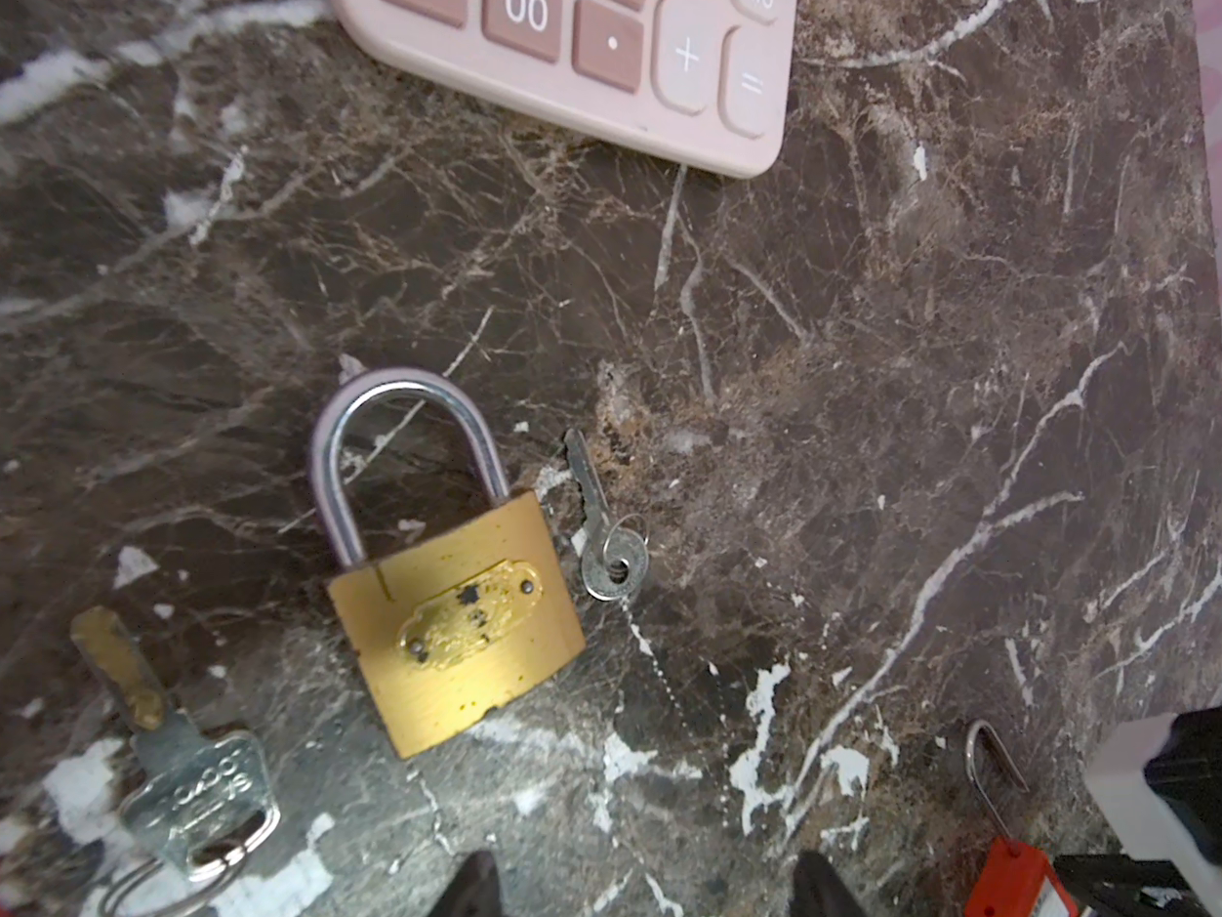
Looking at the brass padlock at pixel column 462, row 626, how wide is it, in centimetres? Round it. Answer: Approximately 5 centimetres
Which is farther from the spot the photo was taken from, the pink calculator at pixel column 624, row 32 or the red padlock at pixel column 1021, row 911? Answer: The red padlock
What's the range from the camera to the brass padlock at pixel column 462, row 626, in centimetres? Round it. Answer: Approximately 14 centimetres
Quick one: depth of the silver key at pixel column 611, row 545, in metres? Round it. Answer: Approximately 0.18 metres
